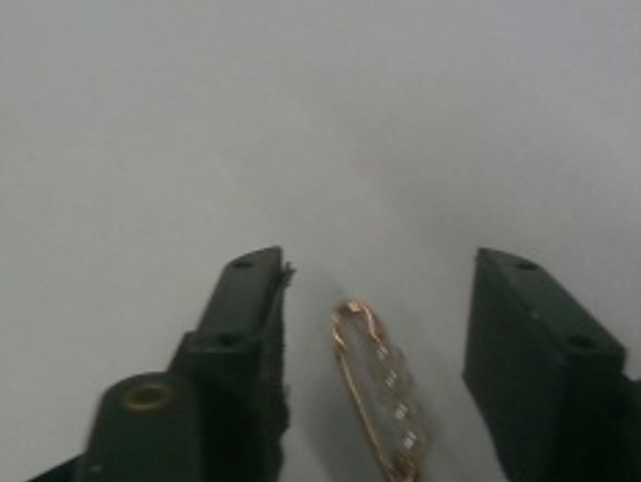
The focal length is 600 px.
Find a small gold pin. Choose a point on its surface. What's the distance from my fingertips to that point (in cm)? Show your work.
Where the fingertips would meet: pixel (365, 301), depth ≈ 11.2 cm
Small gold pin: pixel (375, 392), depth ≈ 11.7 cm
Forward = object depth − fingertip depth = 11.7 − 11.2 = 0.5 cm
Right of the fingertips ≈ 0.2 cm
Down from the fingertips ≈ 1.8 cm
Total distance = √(forward² + right² + down²) = √(0.5² + 0.2² + 1.8²) = 1.9 cm
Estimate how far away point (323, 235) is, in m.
0.136
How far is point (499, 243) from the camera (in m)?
0.131
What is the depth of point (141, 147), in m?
0.154
